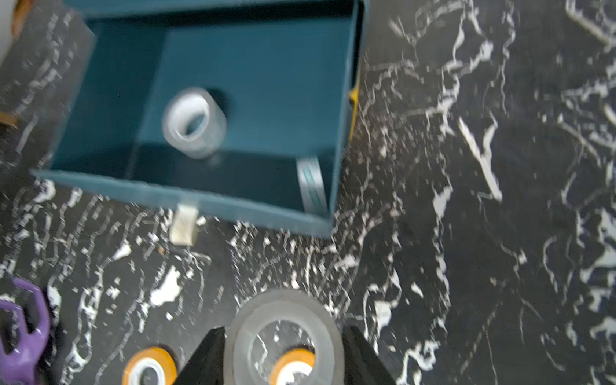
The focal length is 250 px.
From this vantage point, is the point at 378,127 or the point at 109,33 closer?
the point at 109,33

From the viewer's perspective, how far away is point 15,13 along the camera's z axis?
463 millimetres

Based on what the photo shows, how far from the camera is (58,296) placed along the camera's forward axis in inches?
10.13

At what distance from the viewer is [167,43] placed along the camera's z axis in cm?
22.8

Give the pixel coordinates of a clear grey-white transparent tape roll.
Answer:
(285, 352)

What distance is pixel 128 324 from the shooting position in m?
0.240

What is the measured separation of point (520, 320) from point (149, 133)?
34.3cm

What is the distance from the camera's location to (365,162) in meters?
0.263

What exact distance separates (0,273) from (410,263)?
1.616 feet

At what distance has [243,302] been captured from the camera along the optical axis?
0.772ft

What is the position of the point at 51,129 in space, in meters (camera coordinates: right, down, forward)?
(-0.384, -0.089, 0.332)

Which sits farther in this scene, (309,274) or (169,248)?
(169,248)

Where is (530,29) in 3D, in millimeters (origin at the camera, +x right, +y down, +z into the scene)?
(225, -155, 283)

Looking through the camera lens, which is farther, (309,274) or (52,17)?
(52,17)

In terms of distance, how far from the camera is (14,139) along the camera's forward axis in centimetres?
33.7

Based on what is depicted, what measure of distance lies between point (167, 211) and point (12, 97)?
0.379 metres

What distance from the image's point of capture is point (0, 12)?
1.452 ft

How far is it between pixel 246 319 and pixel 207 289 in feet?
0.590
